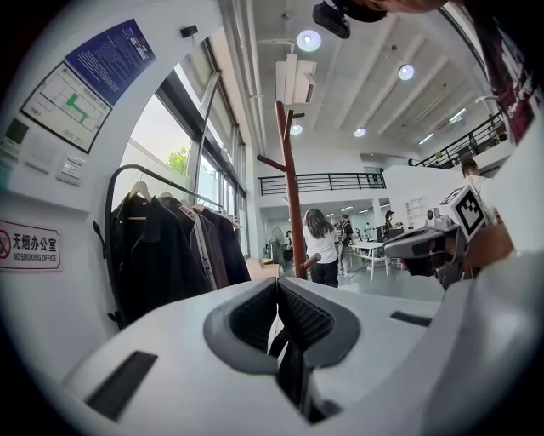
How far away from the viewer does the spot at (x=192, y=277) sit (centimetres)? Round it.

roughly 36 cm

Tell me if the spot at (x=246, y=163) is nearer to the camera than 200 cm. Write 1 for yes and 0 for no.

0

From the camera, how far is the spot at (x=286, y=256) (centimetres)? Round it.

roughly 388 cm

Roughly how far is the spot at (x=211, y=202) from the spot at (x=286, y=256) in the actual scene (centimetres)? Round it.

roughly 333 cm

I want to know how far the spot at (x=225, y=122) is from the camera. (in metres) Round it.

roughly 2.72 m

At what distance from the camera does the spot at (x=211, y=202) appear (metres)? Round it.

roughly 0.99 m

